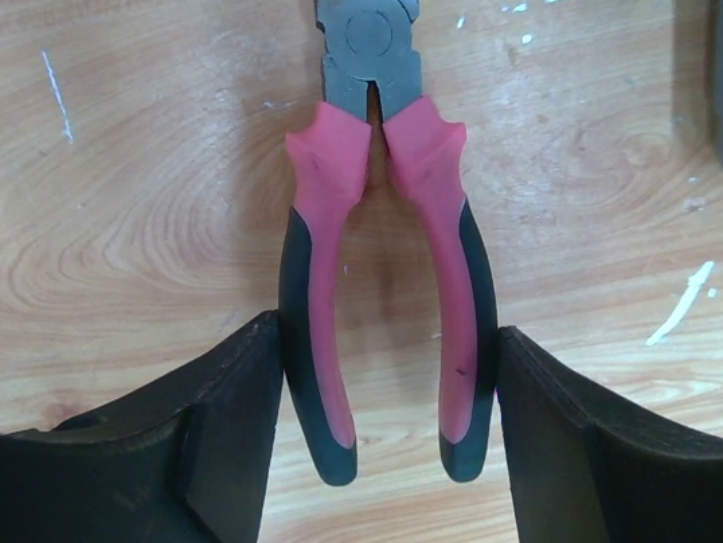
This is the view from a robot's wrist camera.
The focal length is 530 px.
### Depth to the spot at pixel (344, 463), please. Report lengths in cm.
14.5 centimetres

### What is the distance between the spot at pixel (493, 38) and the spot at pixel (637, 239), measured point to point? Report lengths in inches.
3.0 inches

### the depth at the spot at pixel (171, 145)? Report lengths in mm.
145 millimetres

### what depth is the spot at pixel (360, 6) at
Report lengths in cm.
11.4 centimetres

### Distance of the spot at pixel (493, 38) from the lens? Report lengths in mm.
134 millimetres

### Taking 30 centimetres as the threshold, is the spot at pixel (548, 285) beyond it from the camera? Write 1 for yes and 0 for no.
0

